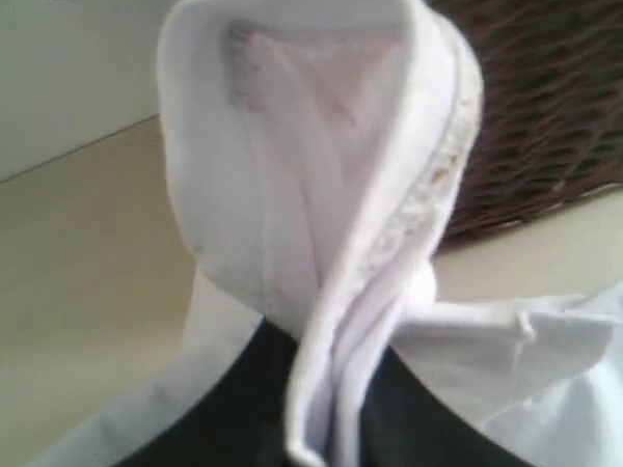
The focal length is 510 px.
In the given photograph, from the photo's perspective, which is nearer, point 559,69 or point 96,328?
point 559,69

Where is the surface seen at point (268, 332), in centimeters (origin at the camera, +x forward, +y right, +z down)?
(10.1, -0.8, 1.9)

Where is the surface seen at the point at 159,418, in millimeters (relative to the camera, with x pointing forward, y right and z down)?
(299, -86, 105)

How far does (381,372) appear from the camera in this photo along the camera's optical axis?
0.286 feet

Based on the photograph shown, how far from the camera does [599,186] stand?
347 mm

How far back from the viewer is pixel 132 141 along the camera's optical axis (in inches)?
16.76

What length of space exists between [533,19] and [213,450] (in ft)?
0.605

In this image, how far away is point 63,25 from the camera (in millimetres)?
338

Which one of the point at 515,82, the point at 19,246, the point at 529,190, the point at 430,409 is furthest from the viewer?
the point at 19,246

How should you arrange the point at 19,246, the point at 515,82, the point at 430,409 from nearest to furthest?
the point at 430,409 → the point at 515,82 → the point at 19,246

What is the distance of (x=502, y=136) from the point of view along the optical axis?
24.5 centimetres

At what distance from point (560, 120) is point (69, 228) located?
1.094 ft

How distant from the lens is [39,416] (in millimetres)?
308

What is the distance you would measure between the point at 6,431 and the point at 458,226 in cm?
29.2

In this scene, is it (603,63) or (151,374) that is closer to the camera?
(603,63)

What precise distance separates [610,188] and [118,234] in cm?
35.1

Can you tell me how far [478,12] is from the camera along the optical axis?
0.573 feet

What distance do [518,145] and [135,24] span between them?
0.895 ft

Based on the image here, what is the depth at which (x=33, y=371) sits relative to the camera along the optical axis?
1.061ft

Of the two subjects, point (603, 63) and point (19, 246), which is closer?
point (603, 63)

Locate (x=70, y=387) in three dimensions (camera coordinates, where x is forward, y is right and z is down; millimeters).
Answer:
(315, -145, 92)

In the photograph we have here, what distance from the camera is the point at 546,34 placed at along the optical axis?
0.636 ft

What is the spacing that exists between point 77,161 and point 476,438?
419 millimetres
